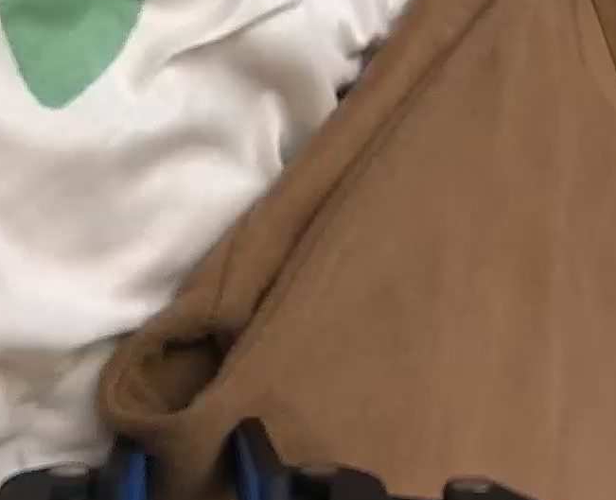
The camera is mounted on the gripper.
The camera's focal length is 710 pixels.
[INFO] excess range of the point at 308,193 relative to the point at 20,410: 5.2 cm
[INFO] nearer to lens (the point at 114,293 / the point at 337,86): the point at 114,293
[INFO] dist the point at 308,193 to the point at 57,60: 7.3 cm
[INFO] lens-to-point at 447,339 distance: 22.5 cm
